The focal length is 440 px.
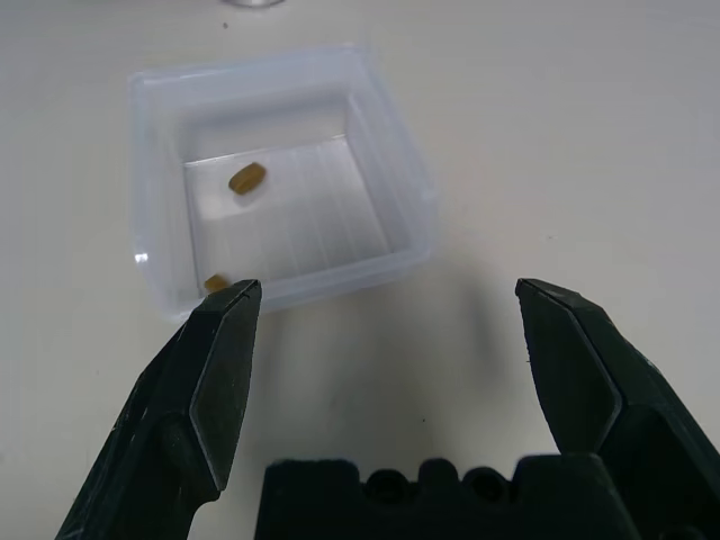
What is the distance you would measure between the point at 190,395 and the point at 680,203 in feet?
0.741

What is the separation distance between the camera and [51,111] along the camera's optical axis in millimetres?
232

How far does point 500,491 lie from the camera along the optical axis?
0.059 metres

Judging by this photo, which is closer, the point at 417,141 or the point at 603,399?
the point at 603,399

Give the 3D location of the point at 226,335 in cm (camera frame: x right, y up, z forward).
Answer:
(-2.8, -1.5, 9.8)

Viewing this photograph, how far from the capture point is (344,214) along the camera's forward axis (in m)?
0.193

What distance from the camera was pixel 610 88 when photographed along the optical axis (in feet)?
0.827

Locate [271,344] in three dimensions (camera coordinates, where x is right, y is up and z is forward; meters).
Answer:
(-0.030, -0.028, 0.162)

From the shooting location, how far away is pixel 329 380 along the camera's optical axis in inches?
6.09

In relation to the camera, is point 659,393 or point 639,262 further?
point 639,262

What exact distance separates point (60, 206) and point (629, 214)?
0.255 m

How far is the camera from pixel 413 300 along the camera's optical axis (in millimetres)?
173

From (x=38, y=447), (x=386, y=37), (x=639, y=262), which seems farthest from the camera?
(x=386, y=37)

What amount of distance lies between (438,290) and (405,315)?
18 millimetres

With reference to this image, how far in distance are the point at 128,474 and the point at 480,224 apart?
165 millimetres

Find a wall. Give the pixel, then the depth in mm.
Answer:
(399, 191), 187 mm

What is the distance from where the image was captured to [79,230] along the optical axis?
18.8cm

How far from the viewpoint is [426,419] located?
0.148m
